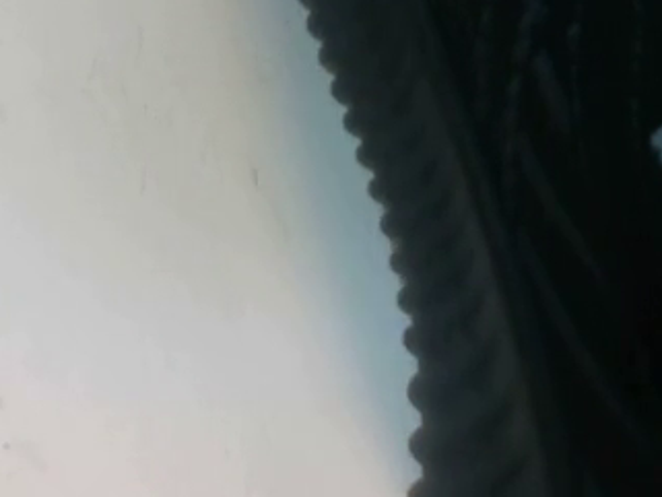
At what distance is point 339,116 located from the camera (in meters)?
0.437

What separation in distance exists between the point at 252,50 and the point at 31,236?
104 millimetres

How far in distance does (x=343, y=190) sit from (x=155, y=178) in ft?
0.233

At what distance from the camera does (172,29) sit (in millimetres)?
408

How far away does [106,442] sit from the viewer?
1.216ft

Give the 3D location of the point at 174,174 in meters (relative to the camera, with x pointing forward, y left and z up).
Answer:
(0.399, 0.051, 0.024)

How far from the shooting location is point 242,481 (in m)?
0.391

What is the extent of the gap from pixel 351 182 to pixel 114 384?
113 mm

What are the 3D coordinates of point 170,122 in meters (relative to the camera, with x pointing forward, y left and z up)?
(0.401, 0.052, 0.041)

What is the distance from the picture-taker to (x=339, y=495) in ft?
1.338

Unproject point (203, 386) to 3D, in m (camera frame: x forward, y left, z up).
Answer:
(0.390, 0.040, -0.043)

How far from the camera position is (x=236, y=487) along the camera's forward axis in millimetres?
390

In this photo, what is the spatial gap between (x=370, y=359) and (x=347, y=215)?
0.165 ft

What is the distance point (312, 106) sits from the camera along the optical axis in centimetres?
43.2

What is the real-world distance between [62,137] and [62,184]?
15 mm

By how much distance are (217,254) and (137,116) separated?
0.169 ft

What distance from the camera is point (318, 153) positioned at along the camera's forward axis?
43.0cm

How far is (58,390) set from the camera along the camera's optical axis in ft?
1.200
